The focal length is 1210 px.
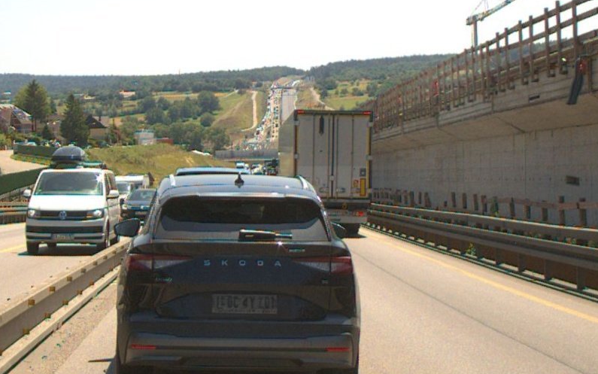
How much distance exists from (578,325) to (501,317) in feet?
3.76

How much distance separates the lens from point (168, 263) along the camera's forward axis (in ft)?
27.1

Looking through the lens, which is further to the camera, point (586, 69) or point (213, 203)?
point (586, 69)

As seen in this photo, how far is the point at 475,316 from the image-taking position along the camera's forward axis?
49.7 ft

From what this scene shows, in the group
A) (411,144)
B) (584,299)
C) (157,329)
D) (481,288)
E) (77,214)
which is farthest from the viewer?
(411,144)

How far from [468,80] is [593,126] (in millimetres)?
10180

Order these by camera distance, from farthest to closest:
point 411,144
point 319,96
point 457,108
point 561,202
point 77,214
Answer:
point 411,144, point 457,108, point 319,96, point 561,202, point 77,214

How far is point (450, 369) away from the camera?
1069cm

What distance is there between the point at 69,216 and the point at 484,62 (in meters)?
15.9

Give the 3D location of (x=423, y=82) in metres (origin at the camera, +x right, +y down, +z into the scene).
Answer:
(5.14, -4.12, 50.79)

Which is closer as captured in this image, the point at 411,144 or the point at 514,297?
the point at 514,297

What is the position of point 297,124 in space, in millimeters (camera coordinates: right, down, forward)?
(-72, -1937, 39654)

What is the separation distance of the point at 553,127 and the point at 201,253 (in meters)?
29.0

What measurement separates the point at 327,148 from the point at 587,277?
66.4 feet

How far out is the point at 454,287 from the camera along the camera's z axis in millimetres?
19520

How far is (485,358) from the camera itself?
1145 cm

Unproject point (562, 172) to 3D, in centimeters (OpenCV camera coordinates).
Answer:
(749, -39, 3541)

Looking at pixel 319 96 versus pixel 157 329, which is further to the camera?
pixel 319 96

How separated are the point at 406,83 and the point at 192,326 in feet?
160

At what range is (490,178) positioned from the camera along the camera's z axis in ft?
146

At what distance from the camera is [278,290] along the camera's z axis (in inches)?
322

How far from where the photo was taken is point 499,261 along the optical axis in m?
26.2

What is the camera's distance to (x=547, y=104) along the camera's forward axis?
33.2 meters
